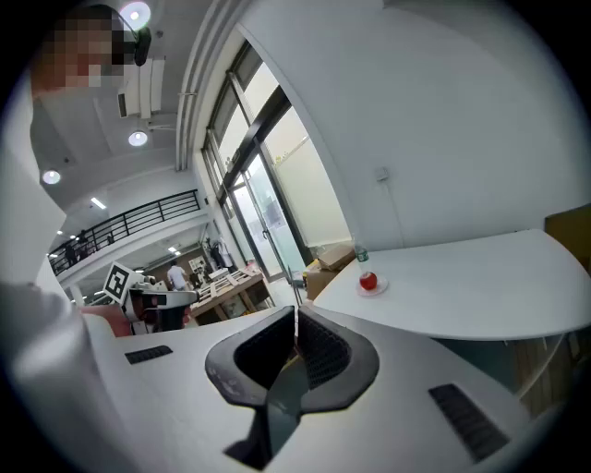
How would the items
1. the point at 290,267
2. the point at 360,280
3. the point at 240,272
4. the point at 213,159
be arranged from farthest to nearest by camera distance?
the point at 213,159 → the point at 290,267 → the point at 240,272 → the point at 360,280

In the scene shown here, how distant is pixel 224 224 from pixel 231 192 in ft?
3.624

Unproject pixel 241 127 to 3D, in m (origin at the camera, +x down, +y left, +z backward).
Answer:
(-1.902, 0.954, -1.955)

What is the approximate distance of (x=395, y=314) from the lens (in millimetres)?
370

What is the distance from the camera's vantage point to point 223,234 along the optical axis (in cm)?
358.1

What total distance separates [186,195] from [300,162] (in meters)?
4.488

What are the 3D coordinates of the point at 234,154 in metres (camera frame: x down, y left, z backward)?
(-1.472, 1.118, -2.166)

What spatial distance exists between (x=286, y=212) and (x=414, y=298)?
5.608 ft

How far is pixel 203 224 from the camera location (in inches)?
157.83

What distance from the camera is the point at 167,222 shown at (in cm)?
333.1

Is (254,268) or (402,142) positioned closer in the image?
(402,142)

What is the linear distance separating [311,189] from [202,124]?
12.186ft

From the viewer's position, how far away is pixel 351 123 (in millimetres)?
745

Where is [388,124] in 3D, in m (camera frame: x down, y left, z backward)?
(-0.668, -0.541, -0.603)

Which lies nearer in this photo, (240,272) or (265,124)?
(240,272)

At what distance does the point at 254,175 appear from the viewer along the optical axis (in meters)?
2.169

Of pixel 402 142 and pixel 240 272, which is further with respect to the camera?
pixel 240 272

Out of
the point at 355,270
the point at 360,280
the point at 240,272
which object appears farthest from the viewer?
the point at 240,272

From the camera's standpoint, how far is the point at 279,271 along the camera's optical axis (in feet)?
9.129

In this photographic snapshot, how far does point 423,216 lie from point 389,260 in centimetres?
35.3

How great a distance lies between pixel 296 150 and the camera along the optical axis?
145.3cm

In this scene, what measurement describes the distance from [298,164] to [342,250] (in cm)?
110.7

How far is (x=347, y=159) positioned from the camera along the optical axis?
0.874 m
